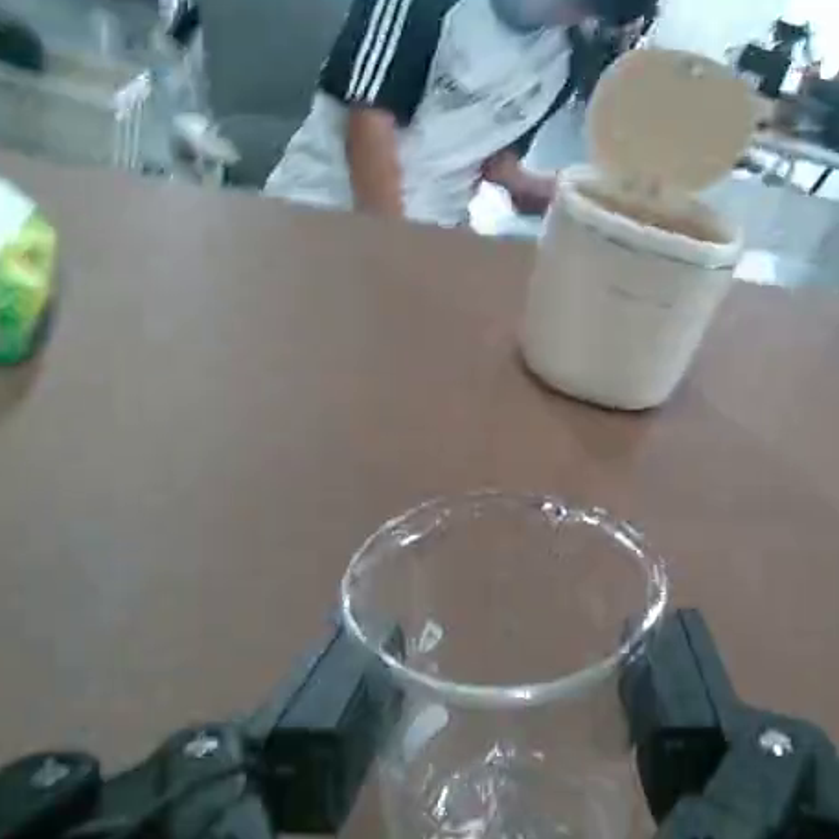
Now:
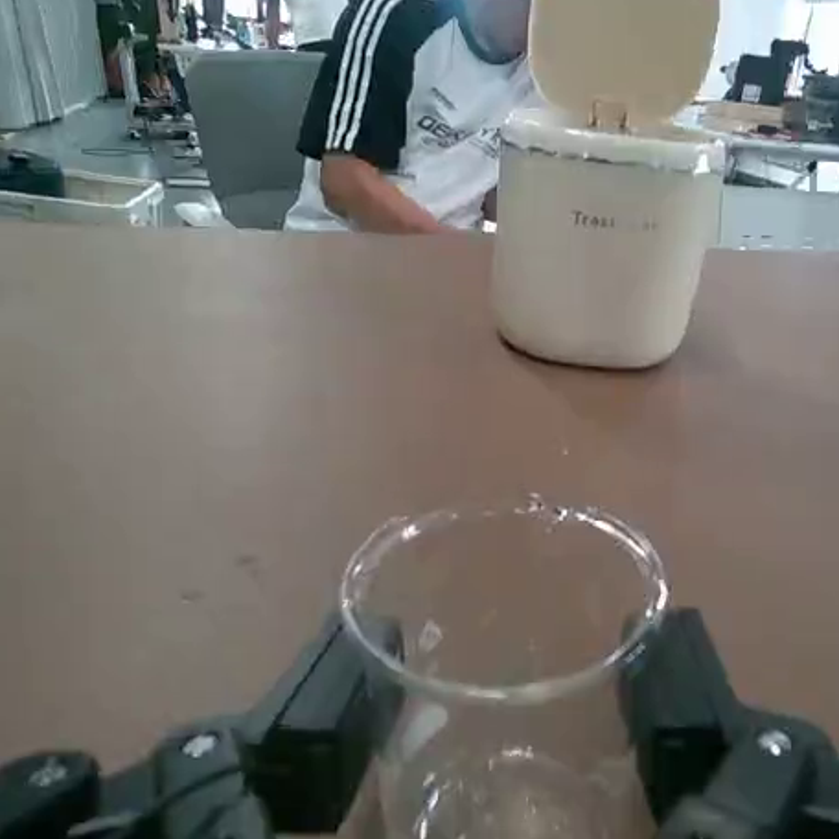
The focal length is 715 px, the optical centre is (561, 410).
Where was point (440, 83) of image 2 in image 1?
[464, 43]
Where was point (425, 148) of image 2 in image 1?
[440, 105]
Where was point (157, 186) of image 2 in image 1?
[144, 79]
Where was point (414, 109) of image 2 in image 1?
[436, 67]
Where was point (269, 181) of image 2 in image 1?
[273, 103]
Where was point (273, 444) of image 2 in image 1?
[342, 455]
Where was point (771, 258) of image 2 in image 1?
[750, 292]
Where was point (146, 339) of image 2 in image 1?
[216, 325]
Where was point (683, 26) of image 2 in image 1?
[723, 126]
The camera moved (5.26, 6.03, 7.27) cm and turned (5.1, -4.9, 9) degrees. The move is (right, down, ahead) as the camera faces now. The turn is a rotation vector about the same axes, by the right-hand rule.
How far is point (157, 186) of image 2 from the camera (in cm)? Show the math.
Same point in image 1: (144, 79)
Lens distortion: small
Corrected for the turn = (144, 79) rotated by (-5.1, 4.9, -9) degrees = (196, 225)
Parallax in x = 196 - 157 = 39 px
Pixels from centre = 196 - 561 = -365 px
Depth = (focal length * move right - pixels from centre * move ahead) / parallax = (715 * 5.26 - (-365) * 7.27) / 39 = (3760.9 - (-2653.55)) / 39 = 6414.45 / 39 = 164.5 cm
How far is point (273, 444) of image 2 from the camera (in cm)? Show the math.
Same point in image 1: (342, 455)
Lens distortion: small
Corrected for the turn = (342, 455) rotated by (-5.1, 4.9, -9) degrees = (420, 546)
Parallax in x = 420 - 273 = 147 px
Pixels from centre = 420 - 561 = -141 px
Depth = (focal length * move right - pixels from centre * move ahead) / parallax = (715 * 5.26 - (-141) * 7.27) / 147 = (3760.9 - (-1025.07)) / 147 = 4785.97 / 147 = 32.6 cm
